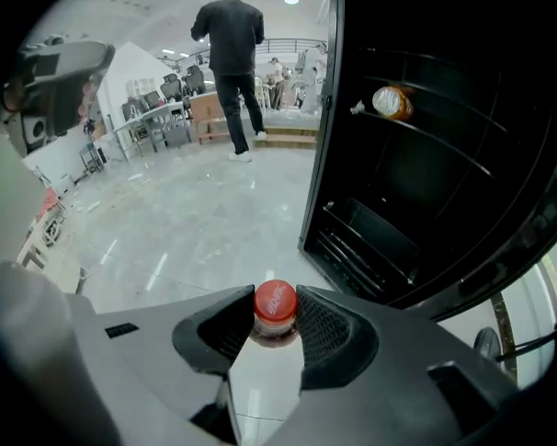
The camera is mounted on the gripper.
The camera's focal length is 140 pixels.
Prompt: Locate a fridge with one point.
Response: (397, 227)

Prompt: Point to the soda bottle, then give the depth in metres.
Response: (275, 306), 0.087 meters

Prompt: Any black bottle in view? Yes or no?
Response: No.

